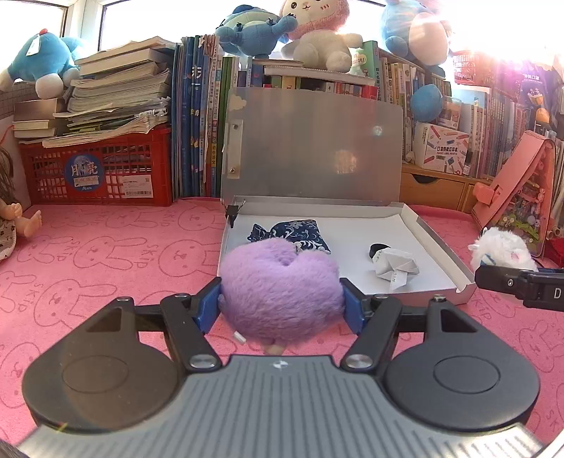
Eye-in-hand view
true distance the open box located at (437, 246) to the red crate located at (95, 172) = 59.3 centimetres
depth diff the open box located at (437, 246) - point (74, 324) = 15.0 centimetres
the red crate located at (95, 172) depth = 39.9 centimetres
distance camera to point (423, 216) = 48.9 centimetres
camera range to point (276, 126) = 42.3 centimetres
